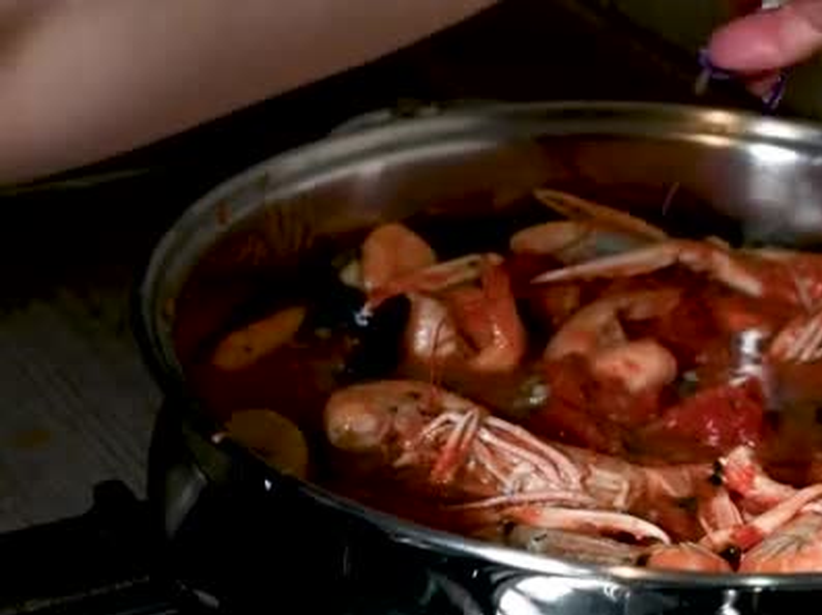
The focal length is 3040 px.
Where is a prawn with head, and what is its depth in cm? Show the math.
Location: (514, 464)
Opposite edges: (324, 415), (734, 522)
Size in the image = sqrt((734 - 324)**2 + (522 - 415)**2) = 424 px
Actual size ~ 11.1 cm
Depth = focal length * actual size / size in the image = 3040 * 11.1 / 424 = 79.6 cm
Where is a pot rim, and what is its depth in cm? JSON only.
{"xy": [721, 127], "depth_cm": 90.2}
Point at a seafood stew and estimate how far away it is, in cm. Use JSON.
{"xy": [669, 398], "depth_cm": 83.7}
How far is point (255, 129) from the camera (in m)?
1.055
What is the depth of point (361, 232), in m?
0.891
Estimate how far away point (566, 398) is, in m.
0.831
